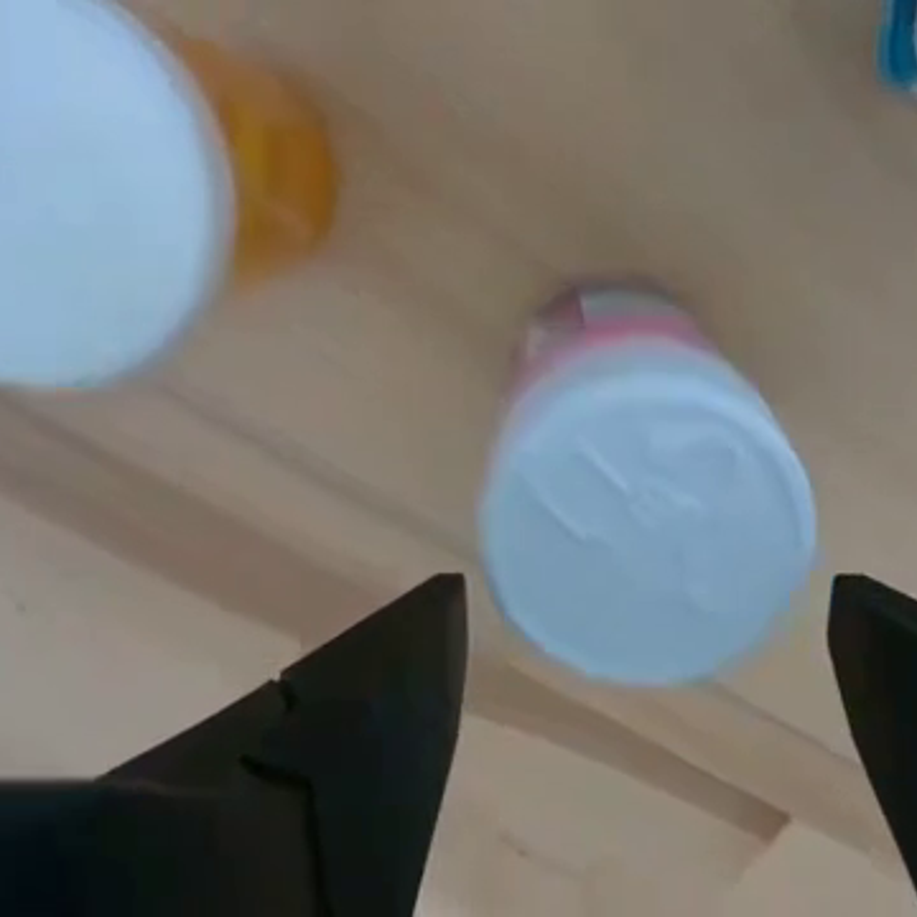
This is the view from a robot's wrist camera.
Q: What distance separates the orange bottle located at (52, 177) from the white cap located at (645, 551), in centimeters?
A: About 7.7 centimeters
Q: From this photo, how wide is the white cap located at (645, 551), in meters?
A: About 0.037 meters
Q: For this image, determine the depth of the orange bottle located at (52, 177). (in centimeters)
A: About 8.8 centimeters
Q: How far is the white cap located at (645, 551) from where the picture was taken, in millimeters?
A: About 93 millimeters
